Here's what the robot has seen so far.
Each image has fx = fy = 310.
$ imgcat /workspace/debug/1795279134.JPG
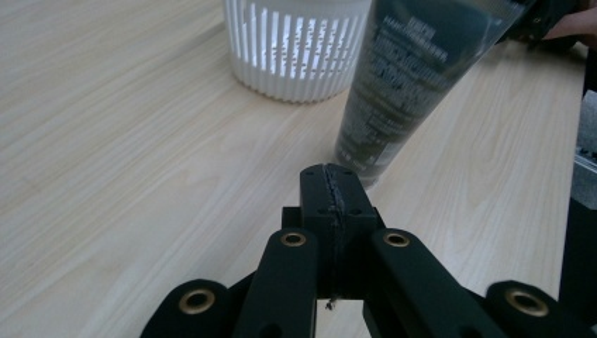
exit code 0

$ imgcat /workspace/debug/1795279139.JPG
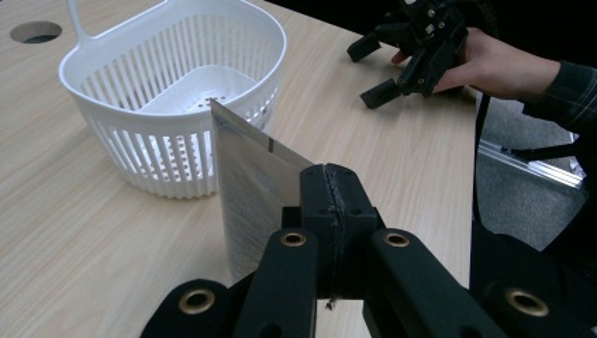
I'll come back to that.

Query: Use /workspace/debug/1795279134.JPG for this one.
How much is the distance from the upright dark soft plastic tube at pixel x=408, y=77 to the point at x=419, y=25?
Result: 0.023 m
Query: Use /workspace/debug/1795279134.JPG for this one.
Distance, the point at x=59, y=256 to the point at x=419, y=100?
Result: 0.218 m
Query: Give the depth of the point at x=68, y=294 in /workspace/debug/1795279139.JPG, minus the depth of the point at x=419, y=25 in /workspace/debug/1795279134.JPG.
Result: 0.070 m
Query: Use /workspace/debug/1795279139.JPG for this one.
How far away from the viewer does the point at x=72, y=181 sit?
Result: 0.247 m
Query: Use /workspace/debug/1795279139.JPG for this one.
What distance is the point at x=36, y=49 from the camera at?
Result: 0.336 m
